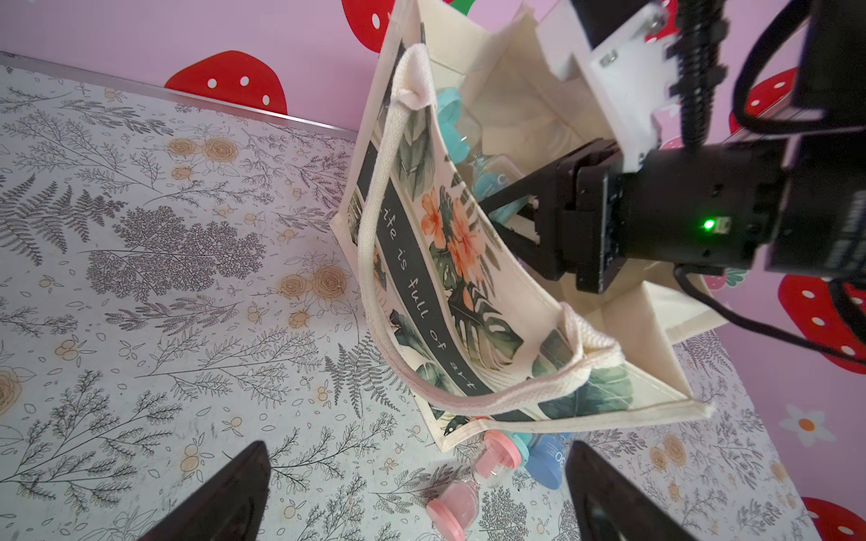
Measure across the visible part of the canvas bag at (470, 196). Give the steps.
True span ≈ 28.4 cm
Edges: (383, 44), (603, 428)
Span in pixels = √((603 - 383)² + (428 - 44)²) = 443 px
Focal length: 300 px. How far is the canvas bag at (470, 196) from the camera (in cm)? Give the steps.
Distance = focal length × true span / span in pixels = 300 × 28.4 / 443 = 19.2 cm
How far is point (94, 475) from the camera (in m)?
0.24
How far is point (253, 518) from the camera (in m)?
0.08
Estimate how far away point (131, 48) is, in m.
0.37
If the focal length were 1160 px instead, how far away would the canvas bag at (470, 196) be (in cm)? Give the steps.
Distance = focal length × true span / span in pixels = 1160 × 28.4 / 443 = 74.4 cm
